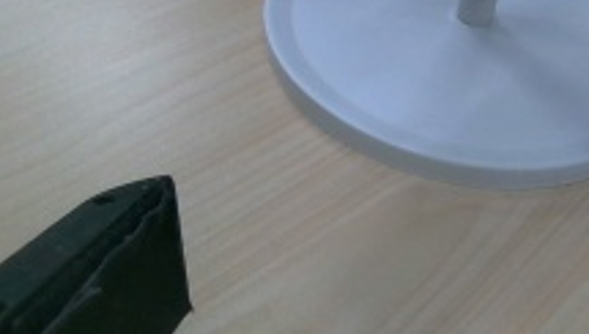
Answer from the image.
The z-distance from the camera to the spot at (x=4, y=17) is 297 mm.
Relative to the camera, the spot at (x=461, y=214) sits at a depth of 218 mm.
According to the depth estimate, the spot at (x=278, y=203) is 223 mm from the camera.
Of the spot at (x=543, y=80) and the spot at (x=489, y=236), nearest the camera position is the spot at (x=489, y=236).
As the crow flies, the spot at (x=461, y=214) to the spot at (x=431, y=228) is 14 mm.
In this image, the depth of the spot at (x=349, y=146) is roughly 241 mm.
